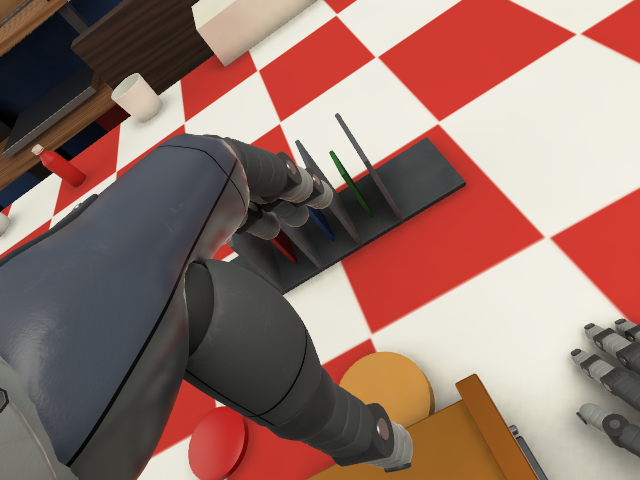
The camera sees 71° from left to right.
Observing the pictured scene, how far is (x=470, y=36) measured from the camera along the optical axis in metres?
0.709

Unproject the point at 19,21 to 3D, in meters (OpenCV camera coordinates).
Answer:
(-1.053, -0.766, 1.560)

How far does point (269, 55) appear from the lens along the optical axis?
103.3cm

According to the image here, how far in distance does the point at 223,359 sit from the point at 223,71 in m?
1.130

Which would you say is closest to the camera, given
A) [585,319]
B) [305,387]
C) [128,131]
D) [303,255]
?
[305,387]

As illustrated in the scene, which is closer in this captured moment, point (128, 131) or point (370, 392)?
point (370, 392)

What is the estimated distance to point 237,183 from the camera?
0.128m

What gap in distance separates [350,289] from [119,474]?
1.569ft

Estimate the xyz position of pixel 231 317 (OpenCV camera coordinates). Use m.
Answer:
(-0.019, 0.017, 0.097)

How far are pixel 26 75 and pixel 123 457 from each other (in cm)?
252.5

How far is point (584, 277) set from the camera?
1.382ft

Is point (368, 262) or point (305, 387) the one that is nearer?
point (305, 387)

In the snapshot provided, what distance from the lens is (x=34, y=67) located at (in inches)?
80.82

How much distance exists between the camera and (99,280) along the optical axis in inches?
3.06

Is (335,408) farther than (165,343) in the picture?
Yes

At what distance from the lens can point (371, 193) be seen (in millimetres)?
610

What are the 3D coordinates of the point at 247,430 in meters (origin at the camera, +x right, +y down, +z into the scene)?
(-0.082, 0.216, 0.504)

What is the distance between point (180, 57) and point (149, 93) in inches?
11.98

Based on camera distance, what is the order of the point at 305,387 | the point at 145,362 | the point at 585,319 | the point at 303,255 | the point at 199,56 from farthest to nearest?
the point at 199,56
the point at 303,255
the point at 585,319
the point at 305,387
the point at 145,362

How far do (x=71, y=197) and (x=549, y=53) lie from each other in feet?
3.594

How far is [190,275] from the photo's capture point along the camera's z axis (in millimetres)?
98

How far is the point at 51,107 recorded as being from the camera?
1.897 meters

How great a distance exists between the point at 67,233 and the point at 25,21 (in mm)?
1816
